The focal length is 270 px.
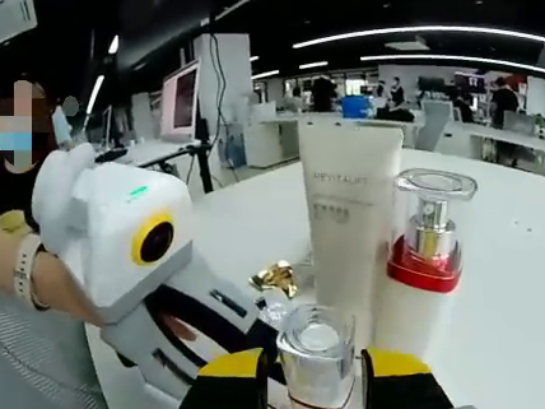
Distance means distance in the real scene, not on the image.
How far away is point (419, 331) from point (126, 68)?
109.3cm

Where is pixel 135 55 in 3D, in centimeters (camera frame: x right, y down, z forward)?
(-48.8, -51.6, 74.2)

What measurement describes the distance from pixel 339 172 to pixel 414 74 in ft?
19.638

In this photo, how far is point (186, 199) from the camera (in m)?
0.128

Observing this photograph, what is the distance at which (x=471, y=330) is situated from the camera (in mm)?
186

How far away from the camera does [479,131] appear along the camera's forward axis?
1.830 m

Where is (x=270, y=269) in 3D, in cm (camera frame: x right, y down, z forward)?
(-0.3, 8.3, 34.2)

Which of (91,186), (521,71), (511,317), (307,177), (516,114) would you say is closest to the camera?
(91,186)

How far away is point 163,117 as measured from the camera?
89.8 cm

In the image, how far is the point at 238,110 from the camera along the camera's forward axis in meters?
4.032

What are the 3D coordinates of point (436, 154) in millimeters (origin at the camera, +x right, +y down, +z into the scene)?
(623, -210, 899)

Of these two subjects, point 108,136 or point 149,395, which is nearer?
point 149,395

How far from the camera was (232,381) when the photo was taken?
77 millimetres

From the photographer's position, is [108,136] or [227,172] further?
[227,172]

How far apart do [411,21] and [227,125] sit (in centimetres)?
374.0

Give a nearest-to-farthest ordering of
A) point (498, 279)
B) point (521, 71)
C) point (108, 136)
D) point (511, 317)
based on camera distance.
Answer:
point (511, 317)
point (498, 279)
point (108, 136)
point (521, 71)

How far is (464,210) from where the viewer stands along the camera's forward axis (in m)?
0.426

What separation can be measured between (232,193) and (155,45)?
518 mm

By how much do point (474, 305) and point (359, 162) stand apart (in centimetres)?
23.1

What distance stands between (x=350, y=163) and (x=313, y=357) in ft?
0.300

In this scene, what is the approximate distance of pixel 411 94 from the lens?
15.599 feet

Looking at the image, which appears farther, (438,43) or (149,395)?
(438,43)

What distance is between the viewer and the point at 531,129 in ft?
6.765
